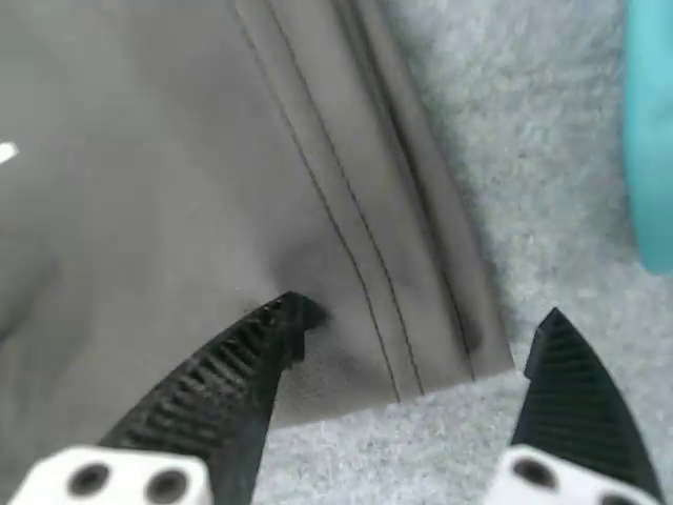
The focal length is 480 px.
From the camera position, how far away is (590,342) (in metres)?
0.14

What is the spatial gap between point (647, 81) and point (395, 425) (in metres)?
0.12

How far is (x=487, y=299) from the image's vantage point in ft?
0.42

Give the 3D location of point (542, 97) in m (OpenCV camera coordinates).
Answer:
(0.049, -0.035, 0.112)

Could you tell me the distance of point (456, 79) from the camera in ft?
0.37

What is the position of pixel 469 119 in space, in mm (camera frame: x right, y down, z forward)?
(33, -31, 115)

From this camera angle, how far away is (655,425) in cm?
14.6

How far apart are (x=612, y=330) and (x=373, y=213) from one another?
7.7 cm

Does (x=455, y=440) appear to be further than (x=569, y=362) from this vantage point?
Yes

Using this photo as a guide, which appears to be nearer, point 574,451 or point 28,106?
point 574,451

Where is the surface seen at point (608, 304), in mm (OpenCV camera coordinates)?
(75, 16, 131)

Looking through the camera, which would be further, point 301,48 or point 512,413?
point 512,413

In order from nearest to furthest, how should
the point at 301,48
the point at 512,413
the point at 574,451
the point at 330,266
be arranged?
the point at 574,451, the point at 301,48, the point at 330,266, the point at 512,413

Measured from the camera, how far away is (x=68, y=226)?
12.1 centimetres

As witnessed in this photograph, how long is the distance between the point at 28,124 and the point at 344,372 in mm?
102

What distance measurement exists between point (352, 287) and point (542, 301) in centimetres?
5.3

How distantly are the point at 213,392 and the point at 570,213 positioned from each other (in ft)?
0.31

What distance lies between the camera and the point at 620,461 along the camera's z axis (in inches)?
3.00

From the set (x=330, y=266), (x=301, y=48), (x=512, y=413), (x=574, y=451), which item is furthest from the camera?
(x=512, y=413)

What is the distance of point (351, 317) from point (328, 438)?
0.172ft

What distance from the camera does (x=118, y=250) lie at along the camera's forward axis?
0.407ft

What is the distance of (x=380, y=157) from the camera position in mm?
109

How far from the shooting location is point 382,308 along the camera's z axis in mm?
126
